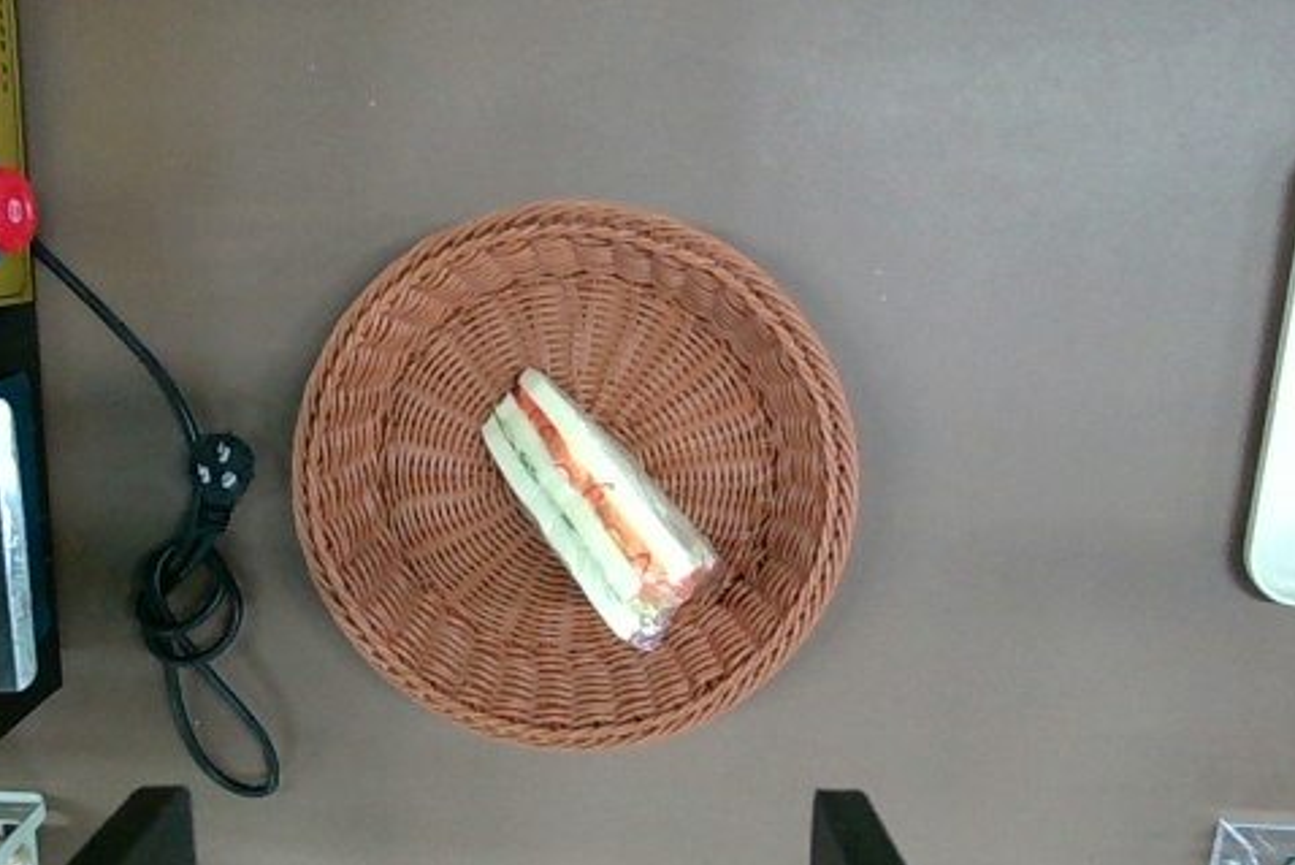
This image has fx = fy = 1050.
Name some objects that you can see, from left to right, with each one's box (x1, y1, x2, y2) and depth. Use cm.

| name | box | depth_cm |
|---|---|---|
| round wicker basket | [293, 203, 859, 748] | 59.6 |
| wrapped sandwich | [482, 369, 721, 648] | 49.0 |

